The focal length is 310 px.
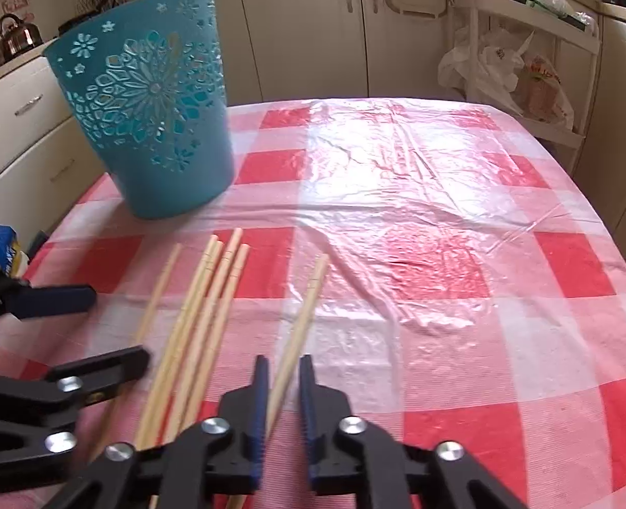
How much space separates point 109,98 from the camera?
14.1 cm

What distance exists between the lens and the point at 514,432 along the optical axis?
9.5 cm

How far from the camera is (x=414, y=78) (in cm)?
82.4

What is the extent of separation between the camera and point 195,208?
226 millimetres

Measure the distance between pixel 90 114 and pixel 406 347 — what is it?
227 millimetres

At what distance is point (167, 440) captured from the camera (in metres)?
0.10

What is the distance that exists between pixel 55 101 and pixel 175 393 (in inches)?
55.24

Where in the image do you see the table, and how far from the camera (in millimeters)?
(511, 335), 129 millimeters

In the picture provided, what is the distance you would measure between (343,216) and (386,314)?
0.08 m

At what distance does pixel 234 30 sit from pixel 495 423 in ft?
3.86

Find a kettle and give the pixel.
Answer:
(15, 35)

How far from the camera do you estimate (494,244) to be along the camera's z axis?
0.573 feet

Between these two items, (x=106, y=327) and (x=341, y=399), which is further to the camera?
(x=106, y=327)

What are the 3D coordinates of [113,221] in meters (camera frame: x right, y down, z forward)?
(-0.169, -0.033, 0.228)

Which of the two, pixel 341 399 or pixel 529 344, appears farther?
pixel 529 344

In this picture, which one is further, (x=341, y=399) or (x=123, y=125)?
(x=123, y=125)

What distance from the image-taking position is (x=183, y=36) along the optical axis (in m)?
0.14

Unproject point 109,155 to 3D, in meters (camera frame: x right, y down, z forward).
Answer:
(-0.138, -0.074, 0.176)

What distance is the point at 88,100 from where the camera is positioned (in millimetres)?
139
